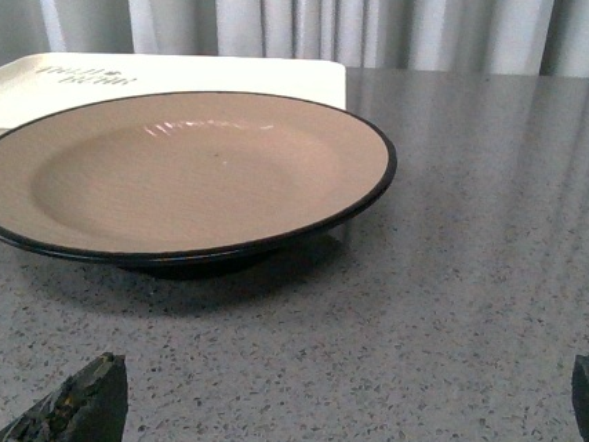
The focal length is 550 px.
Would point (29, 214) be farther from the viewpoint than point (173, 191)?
no
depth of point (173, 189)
13.0 in
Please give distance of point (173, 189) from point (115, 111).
3.1 in
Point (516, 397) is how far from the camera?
8.2 in
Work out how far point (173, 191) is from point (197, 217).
1.3 in
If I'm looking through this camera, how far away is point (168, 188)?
13.0 in
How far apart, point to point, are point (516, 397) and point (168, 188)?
8.7 in
